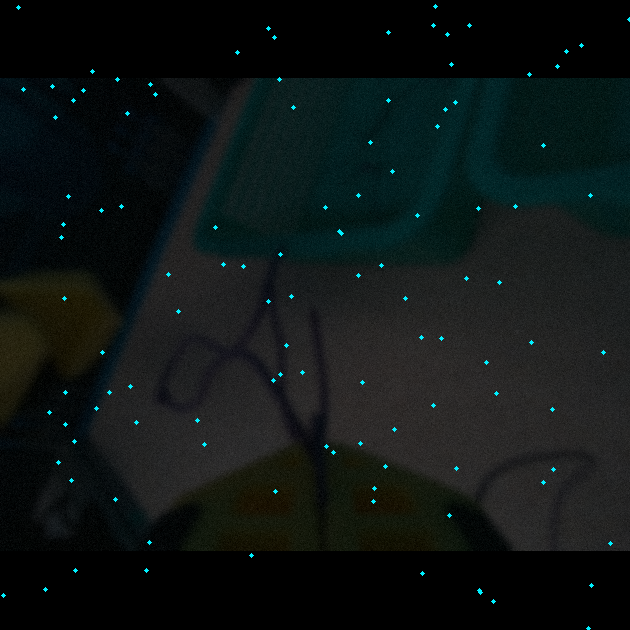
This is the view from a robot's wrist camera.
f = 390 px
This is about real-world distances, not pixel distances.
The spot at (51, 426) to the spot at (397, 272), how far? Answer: 71.2 cm.
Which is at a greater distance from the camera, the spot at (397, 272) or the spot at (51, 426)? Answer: The spot at (51, 426).
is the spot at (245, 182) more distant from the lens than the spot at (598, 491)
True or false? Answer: True.
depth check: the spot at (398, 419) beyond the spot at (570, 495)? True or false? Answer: True.
